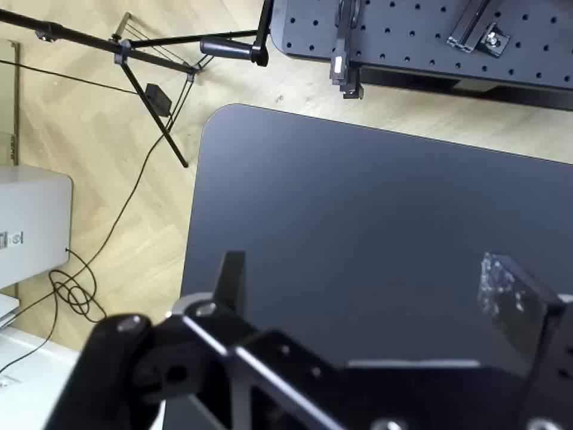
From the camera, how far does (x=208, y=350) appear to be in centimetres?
10.6

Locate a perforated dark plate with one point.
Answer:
(413, 38)

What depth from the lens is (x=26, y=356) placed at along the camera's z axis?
174.0cm

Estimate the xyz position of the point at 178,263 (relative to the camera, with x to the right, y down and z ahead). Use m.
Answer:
(-0.406, 0.180, 1.638)

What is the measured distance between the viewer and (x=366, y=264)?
0.612m

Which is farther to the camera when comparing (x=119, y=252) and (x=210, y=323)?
(x=119, y=252)

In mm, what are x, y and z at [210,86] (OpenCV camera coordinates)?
(-251, -428, 1458)

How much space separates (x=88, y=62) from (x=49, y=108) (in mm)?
247

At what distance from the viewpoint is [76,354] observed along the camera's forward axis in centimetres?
182.5

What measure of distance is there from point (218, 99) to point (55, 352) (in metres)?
1.248

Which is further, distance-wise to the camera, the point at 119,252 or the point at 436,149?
the point at 119,252

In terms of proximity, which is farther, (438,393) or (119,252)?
(119,252)

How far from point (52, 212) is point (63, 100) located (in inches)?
16.53

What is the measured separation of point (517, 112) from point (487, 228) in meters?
0.841

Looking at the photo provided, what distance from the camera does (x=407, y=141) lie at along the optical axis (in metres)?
0.569

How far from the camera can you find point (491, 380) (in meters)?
0.092

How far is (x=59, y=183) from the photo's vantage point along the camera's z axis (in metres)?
1.633

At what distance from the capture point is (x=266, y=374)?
0.085m
